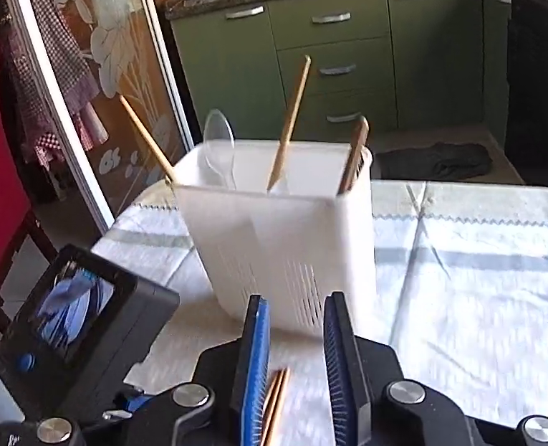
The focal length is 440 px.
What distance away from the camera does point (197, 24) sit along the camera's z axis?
5.289 ft

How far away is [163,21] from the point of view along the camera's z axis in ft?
5.283

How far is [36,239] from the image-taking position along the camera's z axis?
4.454ft

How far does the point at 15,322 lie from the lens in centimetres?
20.6

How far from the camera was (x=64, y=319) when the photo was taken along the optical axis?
0.640 feet

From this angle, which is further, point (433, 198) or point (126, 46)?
point (126, 46)

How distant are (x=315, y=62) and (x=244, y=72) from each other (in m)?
0.295

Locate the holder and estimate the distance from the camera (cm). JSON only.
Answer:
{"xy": [287, 241], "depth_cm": 30.1}

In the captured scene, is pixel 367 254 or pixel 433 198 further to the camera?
pixel 433 198

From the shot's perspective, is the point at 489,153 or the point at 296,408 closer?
the point at 296,408

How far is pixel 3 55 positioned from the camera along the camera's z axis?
104.2 centimetres

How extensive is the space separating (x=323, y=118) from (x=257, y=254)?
1.627m

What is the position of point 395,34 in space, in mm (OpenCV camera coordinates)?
(478, -744, 1594)

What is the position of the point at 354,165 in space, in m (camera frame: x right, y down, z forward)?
(0.047, -0.033, 0.252)

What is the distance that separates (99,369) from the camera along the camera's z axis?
17.3 centimetres

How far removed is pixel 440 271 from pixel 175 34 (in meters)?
1.582

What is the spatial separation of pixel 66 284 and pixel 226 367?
156 mm

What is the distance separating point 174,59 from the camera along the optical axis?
172.8 cm
